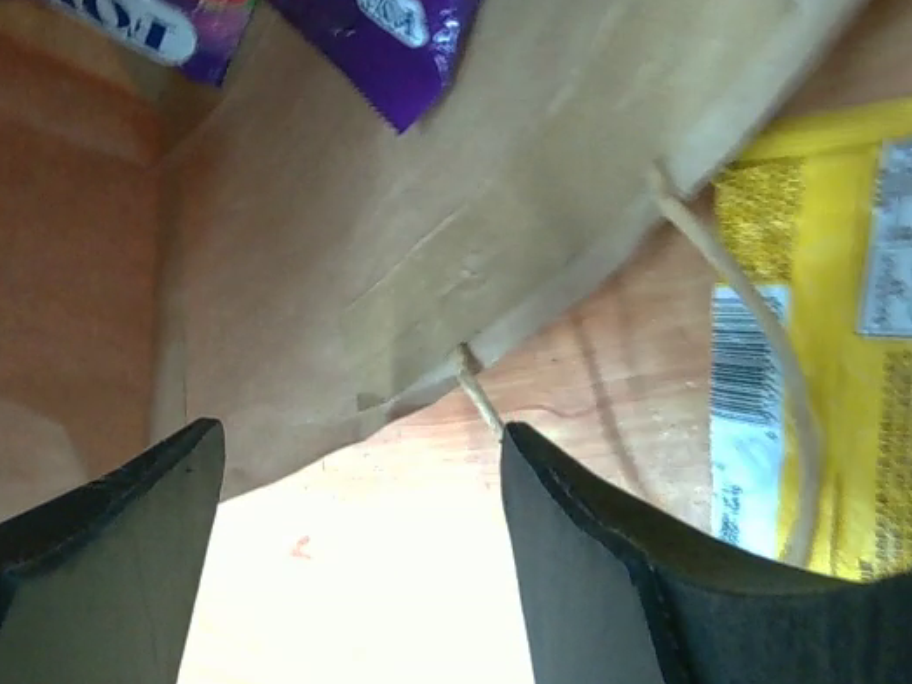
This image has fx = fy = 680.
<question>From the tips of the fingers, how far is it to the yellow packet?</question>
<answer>around 0.111 metres</answer>
